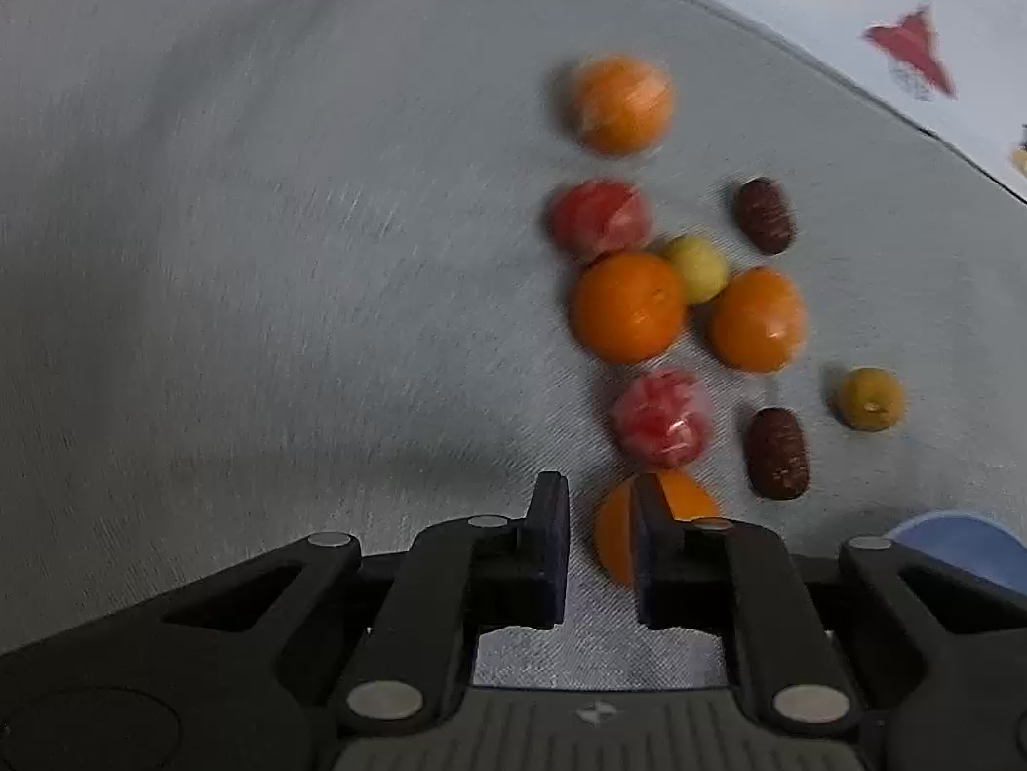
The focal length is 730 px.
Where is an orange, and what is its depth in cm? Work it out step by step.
Pixel: (757, 315)
Edge pixels: (748, 370), (770, 269)
Span in the image = √((770 - 748)² + (370 - 269)²) = 103 px
Physical span ≈ 3.8 cm
Depth = focal length × physical span / span in the image = 730 × 3.8 / 103 = 26.9 cm
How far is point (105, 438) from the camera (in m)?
0.158
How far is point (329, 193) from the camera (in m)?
0.219
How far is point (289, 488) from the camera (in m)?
0.180
